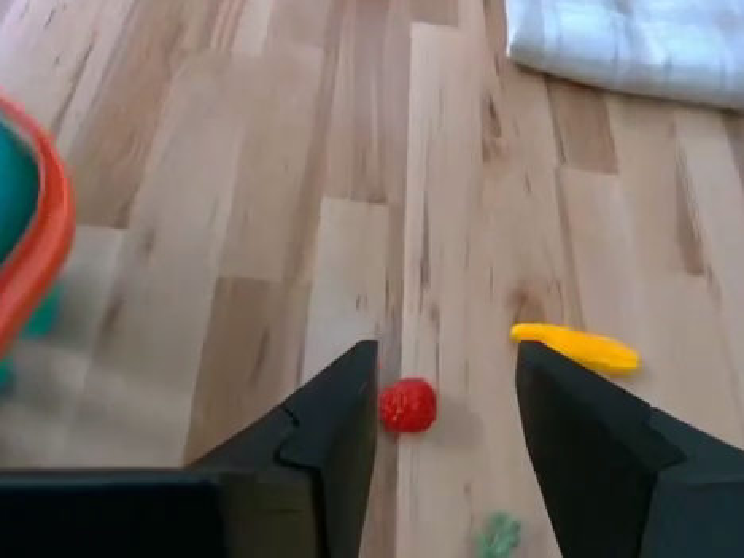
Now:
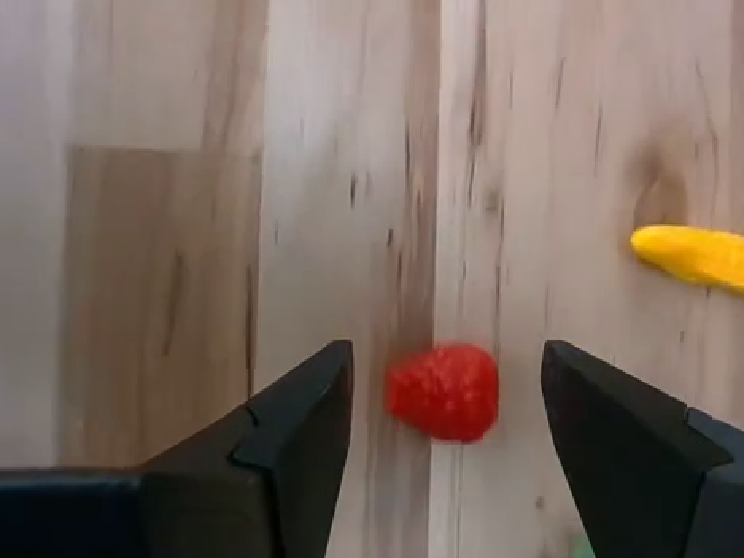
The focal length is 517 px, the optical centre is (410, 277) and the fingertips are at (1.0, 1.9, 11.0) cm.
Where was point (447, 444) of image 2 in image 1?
[408, 444]
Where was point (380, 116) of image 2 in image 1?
[373, 269]
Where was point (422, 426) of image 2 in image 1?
[393, 430]
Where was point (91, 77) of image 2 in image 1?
[233, 246]
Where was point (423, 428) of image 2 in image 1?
[394, 431]
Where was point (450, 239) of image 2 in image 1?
[410, 330]
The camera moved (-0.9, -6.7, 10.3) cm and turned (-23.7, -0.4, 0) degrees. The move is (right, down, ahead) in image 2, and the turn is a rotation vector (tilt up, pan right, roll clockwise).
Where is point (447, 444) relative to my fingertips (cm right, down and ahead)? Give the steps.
In image 1: (408, 444)
Lens distortion: small
Corrected for the turn = (408, 444) rotated by (23.7, 0.4, 0) degrees = (412, 224)
Shift in y = 224 - 444 = -220 px
Pixels from centre = 224 - 277 = -53 px
Depth = (focal length * move down - pixels from centre * move ahead) / shift = (517 * (-6.7) - (-53) * 10.3) / (-220) = (-3463.9 - (-545.9)) / (-220) = -2918 / (-220) = 13.3 cm
Right of the camera = (x - centre x) * depth / focal length = (447 - 410) * 13.3 / 517 = 1.0 cm
Down from the camera = (y - centre y) * depth / focal length = (444 - 277) * 13.3 / 517 = 4.3 cm
Offset = (right, down, depth) - fingertips = (1.0, 4.3, 13.3) - (1.0, 1.9, 11.0) = (0.0, 2.4, 2.3) cm
Between the fingers? no
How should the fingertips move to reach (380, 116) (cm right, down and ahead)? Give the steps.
In image 1: (373, 269)
Lens distortion: small
Corrected for the turn = (373, 269) rotated by (23.7, 0.4, 0) degrees = (373, 41)
Shift in y = 41 - 116 = -75 px
Pixels from centre = 41 - 277 = -236 px
Depth = (focal length * move down - pixels from centre * move ahead) / shift = (517 * (-6.7) - (-236) * 10.3) / (-75) = (-3463.9 - (-2430.8)) / (-75) = -1033.1 / (-75) = 13.8 cm
Right of the camera = (x - centre x) * depth / focal length = (380 - 410) * 13.8 / 517 = -0.8 cm
Down from the camera = (y - centre y) * depth / focal length = (116 - 277) * 13.8 / 517 = -4.3 cm
Offset = (right, down, depth) - fingertips = (-0.8, -4.3, 13.8) - (1.0, 1.9, 11.0) = (-1.8, -6.2, 2.8) cm
Between the fingers? no
